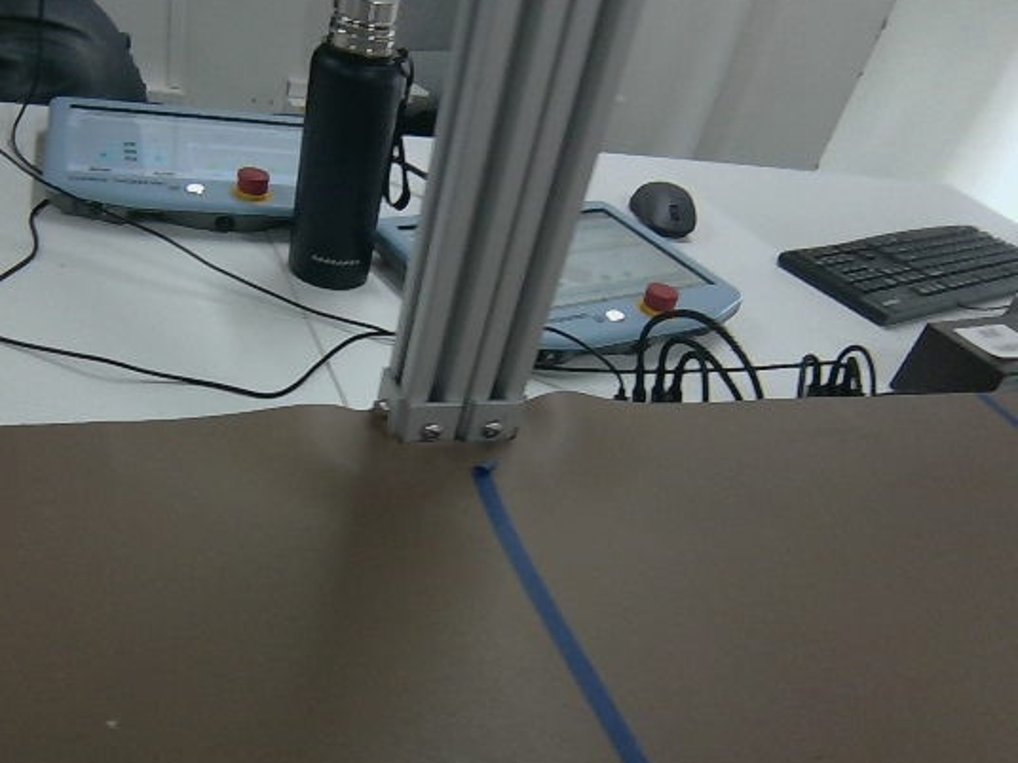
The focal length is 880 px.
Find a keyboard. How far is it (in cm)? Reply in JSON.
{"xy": [906, 276], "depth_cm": 99.3}
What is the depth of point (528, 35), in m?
0.32
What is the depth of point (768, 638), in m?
0.37
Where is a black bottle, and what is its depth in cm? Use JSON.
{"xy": [358, 71], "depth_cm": 64.5}
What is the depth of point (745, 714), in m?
0.34
